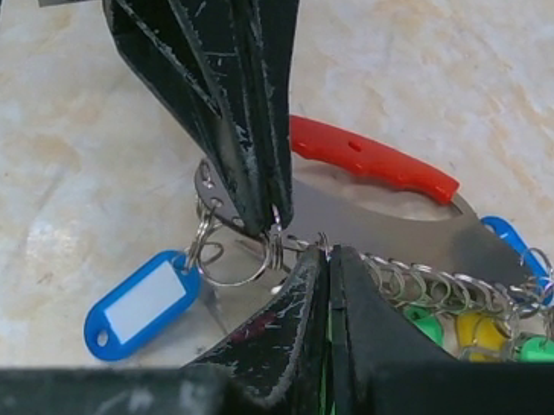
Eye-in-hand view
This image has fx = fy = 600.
Could you work out how the red grip near (317, 142) must move to reach the blue-tagged key near (145, 304), in terms of the camera's left/right, up/down and forward/back? In inches, please.

2.2in to the left, 2.4in down, 2.5in back.

Would the blue-tagged key near (145, 304) turn out too wide for fingers spreading to 1.5in? Yes or no?

No.

To get to the blue tag near (504, 230), what vertical direction in the photo does the blue-tagged key near (145, 304) need to move in?

Up.

Given that the blue tag near (504, 230) won't move, must the red grip near (317, 142) go left or right to reach it?

Right.

